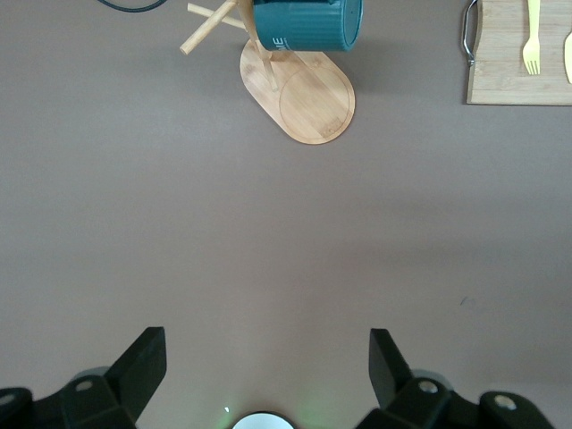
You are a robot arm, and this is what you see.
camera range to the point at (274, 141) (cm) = 61.0
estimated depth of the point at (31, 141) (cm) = 62.2
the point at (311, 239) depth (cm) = 63.9
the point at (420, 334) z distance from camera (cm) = 66.7
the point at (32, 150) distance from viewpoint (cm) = 62.4
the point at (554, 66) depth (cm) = 56.0
